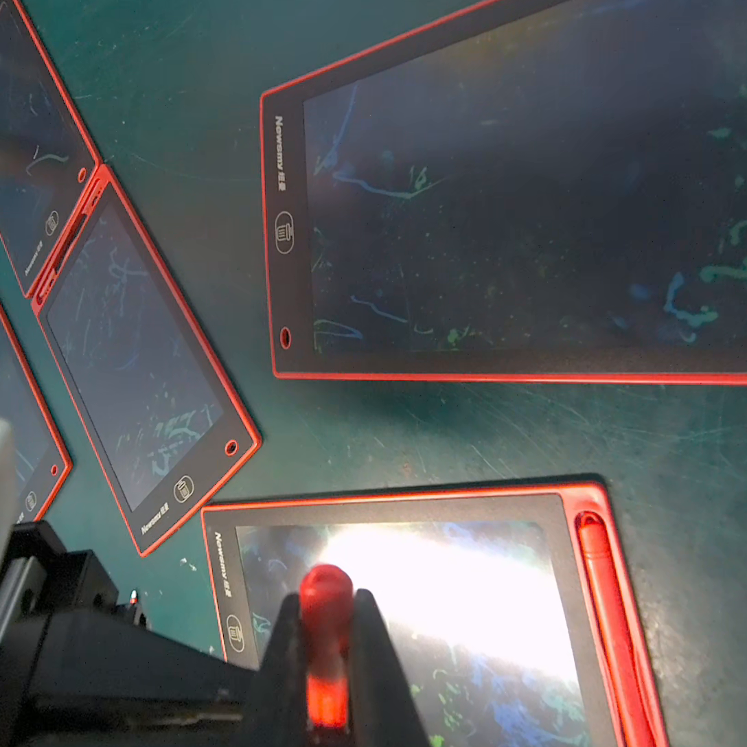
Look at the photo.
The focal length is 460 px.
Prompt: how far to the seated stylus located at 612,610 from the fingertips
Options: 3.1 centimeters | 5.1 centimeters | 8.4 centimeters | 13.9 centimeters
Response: 13.9 centimeters

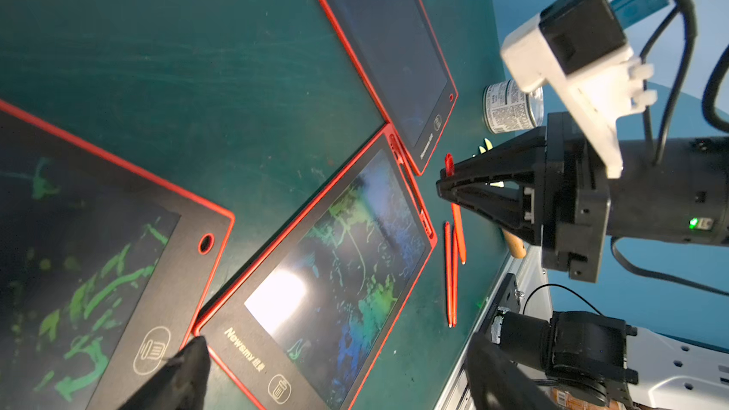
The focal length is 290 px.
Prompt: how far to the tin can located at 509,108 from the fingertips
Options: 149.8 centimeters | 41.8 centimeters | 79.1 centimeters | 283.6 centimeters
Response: 41.8 centimeters

